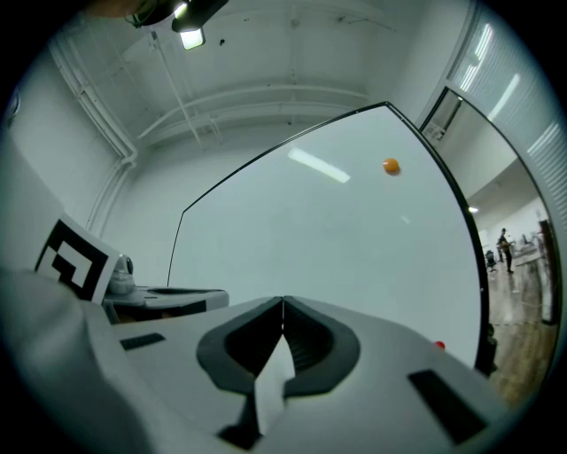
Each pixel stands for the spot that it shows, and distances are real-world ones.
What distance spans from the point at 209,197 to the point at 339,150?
0.586m

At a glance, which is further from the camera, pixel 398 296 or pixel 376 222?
pixel 376 222

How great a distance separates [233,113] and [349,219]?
2120 mm

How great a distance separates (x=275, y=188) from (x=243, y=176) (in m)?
0.191

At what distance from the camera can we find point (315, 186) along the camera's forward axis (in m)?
0.276

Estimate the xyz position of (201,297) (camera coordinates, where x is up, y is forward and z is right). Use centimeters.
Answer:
(-6.5, 10.4, -7.7)

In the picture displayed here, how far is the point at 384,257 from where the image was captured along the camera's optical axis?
6.62 inches

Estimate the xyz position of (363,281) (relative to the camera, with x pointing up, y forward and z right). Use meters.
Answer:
(-0.081, 0.174, 0.117)

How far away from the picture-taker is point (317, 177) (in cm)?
28.1

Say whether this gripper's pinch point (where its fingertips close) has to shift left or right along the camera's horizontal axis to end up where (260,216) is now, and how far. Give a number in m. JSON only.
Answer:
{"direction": "left", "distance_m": 0.056}

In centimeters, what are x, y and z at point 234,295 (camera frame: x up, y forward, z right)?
(-17.1, 30.1, -12.5)

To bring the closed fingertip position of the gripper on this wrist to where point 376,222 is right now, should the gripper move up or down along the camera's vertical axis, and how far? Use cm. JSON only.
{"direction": "up", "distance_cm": 6.1}

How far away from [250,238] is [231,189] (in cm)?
25.6

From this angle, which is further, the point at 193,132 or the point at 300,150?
the point at 193,132

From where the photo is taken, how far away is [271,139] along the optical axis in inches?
65.34

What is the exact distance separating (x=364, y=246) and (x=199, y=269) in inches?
20.38

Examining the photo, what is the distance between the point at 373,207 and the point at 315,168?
158 millimetres

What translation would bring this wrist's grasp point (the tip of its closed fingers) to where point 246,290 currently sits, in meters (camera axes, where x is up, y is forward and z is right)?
(-0.093, 0.180, -0.080)

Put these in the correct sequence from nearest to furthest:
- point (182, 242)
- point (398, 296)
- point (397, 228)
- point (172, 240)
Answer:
point (398, 296) < point (397, 228) < point (182, 242) < point (172, 240)

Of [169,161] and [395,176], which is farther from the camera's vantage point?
[169,161]

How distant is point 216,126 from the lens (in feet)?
4.778

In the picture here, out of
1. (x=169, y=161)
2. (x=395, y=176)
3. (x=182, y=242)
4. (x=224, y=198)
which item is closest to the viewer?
(x=395, y=176)

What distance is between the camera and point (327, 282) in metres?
0.203

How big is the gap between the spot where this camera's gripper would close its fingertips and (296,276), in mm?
137

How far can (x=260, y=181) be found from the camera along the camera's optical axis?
15.43 inches

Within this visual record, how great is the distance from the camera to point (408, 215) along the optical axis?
163 mm

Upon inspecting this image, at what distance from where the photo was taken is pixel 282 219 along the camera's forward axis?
11.71 inches
